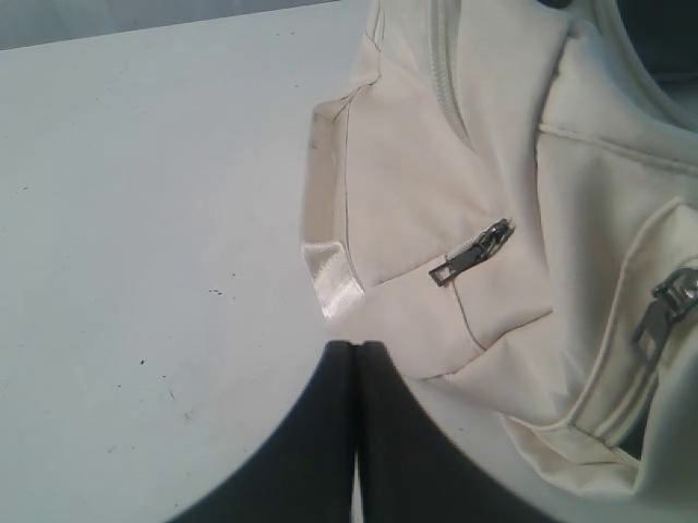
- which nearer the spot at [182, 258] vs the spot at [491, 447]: The spot at [491, 447]
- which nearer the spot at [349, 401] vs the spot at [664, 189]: The spot at [349, 401]
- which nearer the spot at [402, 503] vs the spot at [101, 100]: The spot at [402, 503]
